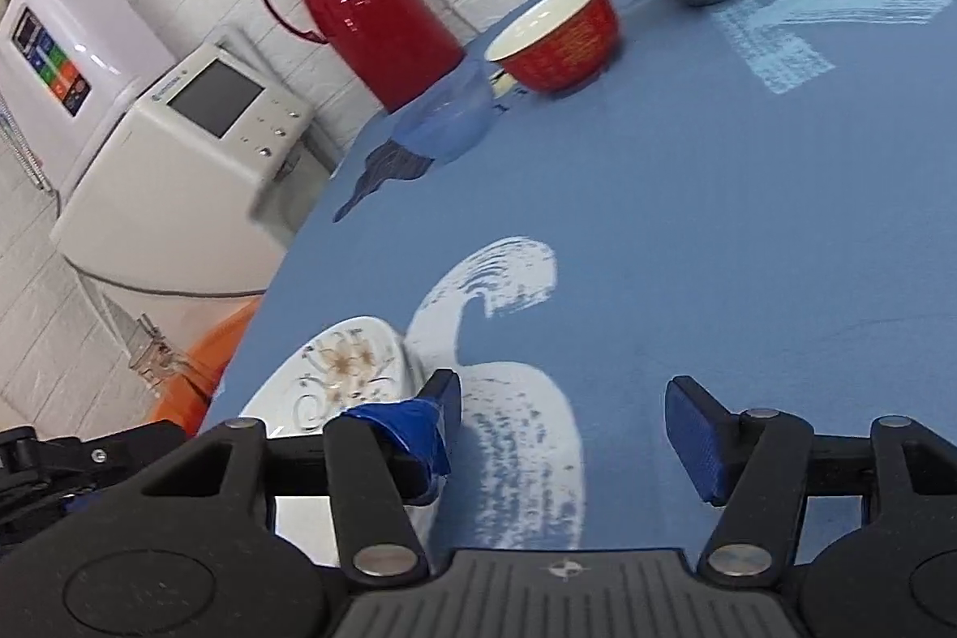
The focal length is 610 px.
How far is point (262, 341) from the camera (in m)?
0.49
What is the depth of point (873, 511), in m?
0.07
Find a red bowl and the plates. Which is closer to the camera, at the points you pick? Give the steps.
Red bowl: at (557, 41), depth ≈ 39.9 cm
Plates: at (342, 378), depth ≈ 28.5 cm
Depths: 28.5 < 39.9
Closer: plates
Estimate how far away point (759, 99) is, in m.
0.29
